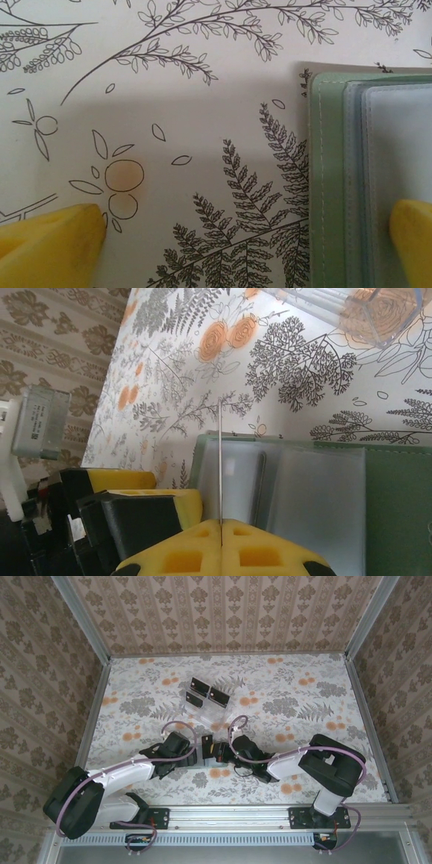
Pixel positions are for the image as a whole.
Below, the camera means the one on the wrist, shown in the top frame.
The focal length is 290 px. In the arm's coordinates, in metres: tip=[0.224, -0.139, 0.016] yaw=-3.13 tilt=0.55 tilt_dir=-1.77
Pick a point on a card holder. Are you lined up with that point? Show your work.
Card holder: at (326, 183)
Going straight down, the gripper lands at: (243, 210)
Error right in the picture ~ 0.028 m
Error up in the picture ~ 0.010 m
Picture right, in the arm's axes = (cos(yaw), sin(yaw)) = (cos(-3.13), sin(-3.13)) = (-1.000, -0.012)
Picture up, in the arm's axes = (-sin(yaw), cos(yaw)) = (0.012, -1.000)
Move = error right * picture right + error up * picture up = 0.028 * (-1.000, -0.012) + 0.010 * (0.012, -1.000) = (-0.028, -0.010) m
Target = tip + move = (0.224, -0.139) + (-0.028, -0.010) = (0.196, -0.149) m
Distance to move = sqrt((-0.028)**2 + (-0.010)**2) = 0.030 m
Lined up (within 0.02 m)? 0.030 >= 0.02, so no
